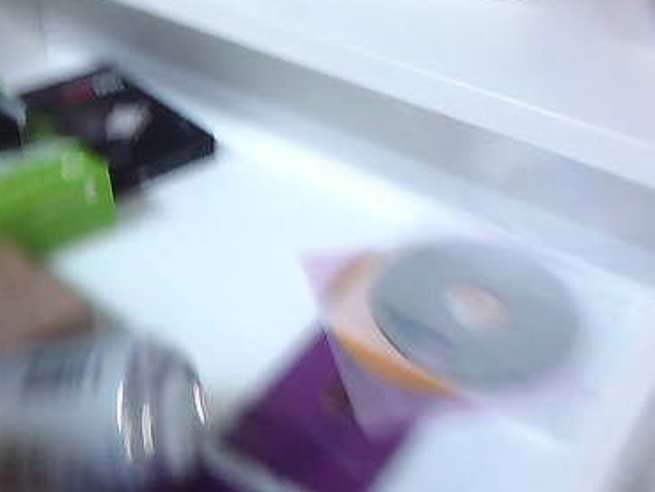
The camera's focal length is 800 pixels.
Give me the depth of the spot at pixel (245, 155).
58.5 centimetres
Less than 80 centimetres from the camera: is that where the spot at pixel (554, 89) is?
yes
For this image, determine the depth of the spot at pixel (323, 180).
56.3 centimetres
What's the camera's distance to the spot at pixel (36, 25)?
64.8 centimetres
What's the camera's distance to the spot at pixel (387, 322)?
45.5 centimetres
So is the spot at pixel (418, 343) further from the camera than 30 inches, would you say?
no
